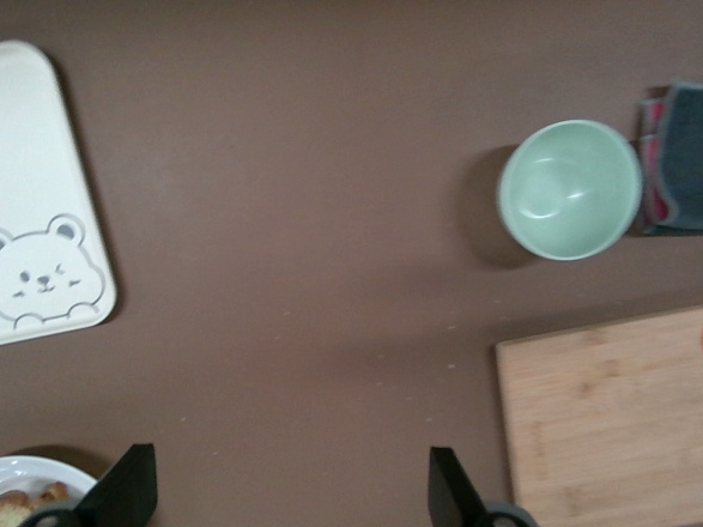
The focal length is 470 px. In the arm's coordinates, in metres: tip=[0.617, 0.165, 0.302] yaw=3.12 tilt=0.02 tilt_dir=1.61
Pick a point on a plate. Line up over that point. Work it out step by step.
Plate: pixel (30, 473)
Going straight down, the gripper lands at: (313, 308)
Offset right in the image ≈ -0.291 m
Offset up in the image ≈ -0.164 m
Image right, in the arm's axes = (cos(yaw), sin(yaw)) = (cos(3.12), sin(3.12)) = (-1.000, 0.022)
Image up, in the arm's axes = (-sin(yaw), cos(yaw)) = (-0.022, -1.000)
Move = offset right × image right + offset up × image up = -0.291 × (-1.000, 0.022) + (-0.164) × (-0.022, -1.000) = (0.295, 0.158) m
New position = tip + move = (0.617, 0.165) + (0.295, 0.158) = (0.912, 0.323) m
Distance to move = √(0.295² + 0.158²) = 0.335 m
Lined up to begin with (within 0.02 m)? 0.335 ≥ 0.02, so no
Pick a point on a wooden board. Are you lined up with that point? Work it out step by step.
Wooden board: pixel (605, 401)
Going straight down, the gripper lands at: (313, 308)
Offset right in the image ≈ 0.300 m
Offset up in the image ≈ -0.100 m
Image right, in the arm's axes = (cos(yaw), sin(yaw)) = (cos(3.12), sin(3.12)) = (-1.000, 0.022)
Image up, in the arm's axes = (-sin(yaw), cos(yaw)) = (-0.022, -1.000)
Move = offset right × image right + offset up × image up = 0.300 × (-1.000, 0.022) + (-0.100) × (-0.022, -1.000) = (-0.298, 0.107) m
New position = tip + move = (0.617, 0.165) + (-0.298, 0.107) = (0.319, 0.272) m
Distance to move = √((-0.298)² + 0.107²) = 0.317 m
Lined up (within 0.02 m)? 0.317 ≥ 0.02, so no
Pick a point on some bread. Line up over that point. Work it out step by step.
Bread: pixel (8, 509)
Going straight down, the gripper lands at: (313, 308)
Offset right in the image ≈ -0.296 m
Offset up in the image ≈ -0.185 m
Image right, in the arm's axes = (cos(yaw), sin(yaw)) = (cos(3.12), sin(3.12)) = (-1.000, 0.022)
Image up, in the arm's axes = (-sin(yaw), cos(yaw)) = (-0.022, -1.000)
Move = offset right × image right + offset up × image up = -0.296 × (-1.000, 0.022) + (-0.185) × (-0.022, -1.000) = (0.300, 0.178) m
New position = tip + move = (0.617, 0.165) + (0.300, 0.178) = (0.917, 0.343) m
Distance to move = √(0.300² + 0.178²) = 0.349 m
Lined up to begin with (within 0.02 m)? 0.349 ≥ 0.02, so no
